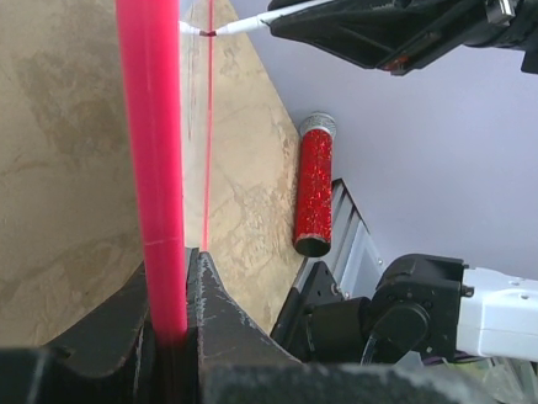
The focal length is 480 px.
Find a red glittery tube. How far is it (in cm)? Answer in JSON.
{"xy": [318, 129], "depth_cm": 64.7}
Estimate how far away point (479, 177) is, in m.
0.632
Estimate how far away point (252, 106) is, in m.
0.572
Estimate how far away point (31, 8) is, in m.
0.331
